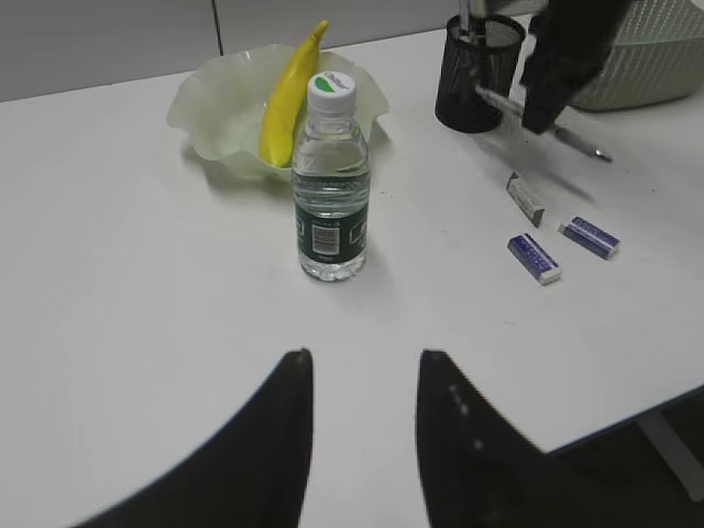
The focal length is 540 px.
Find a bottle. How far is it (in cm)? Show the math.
Pixel: (331, 182)
Opposite edges: (293, 176), (370, 176)
Span in the image = 370 − 293 = 77 px
Real span ≈ 5.6 cm
Depth = focal length × real span ÷ span in the image = 540 × 5.6 ÷ 77 = 39.3 cm
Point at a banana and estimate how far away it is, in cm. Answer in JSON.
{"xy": [288, 89], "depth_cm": 56.7}
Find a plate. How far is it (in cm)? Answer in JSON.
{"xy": [215, 110], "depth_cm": 58.1}
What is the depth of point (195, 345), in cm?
40.9
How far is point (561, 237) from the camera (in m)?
0.500
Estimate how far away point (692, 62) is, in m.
0.611
